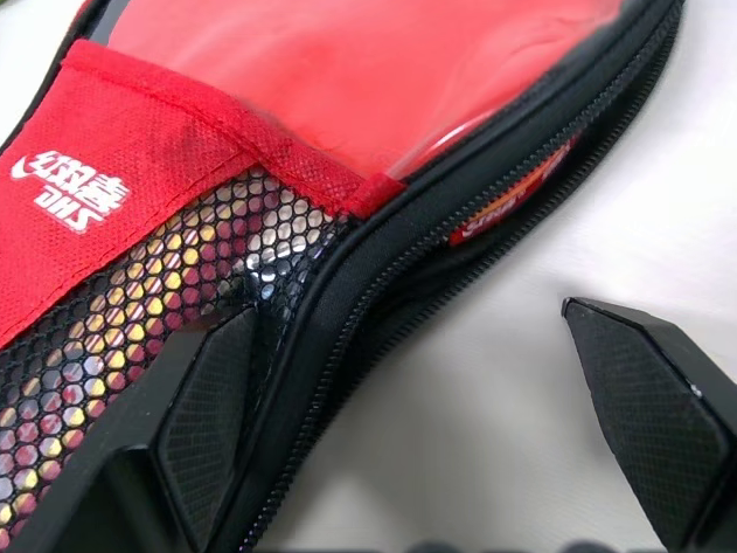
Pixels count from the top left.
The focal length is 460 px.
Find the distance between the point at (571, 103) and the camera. 96 millimetres.
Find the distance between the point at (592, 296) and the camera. 106 millimetres.
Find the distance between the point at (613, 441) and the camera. 83 millimetres.
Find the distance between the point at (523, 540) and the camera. 91 millimetres.
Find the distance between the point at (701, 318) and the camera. 100 millimetres.
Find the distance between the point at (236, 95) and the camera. 118 millimetres.
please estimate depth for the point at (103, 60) 123 millimetres.
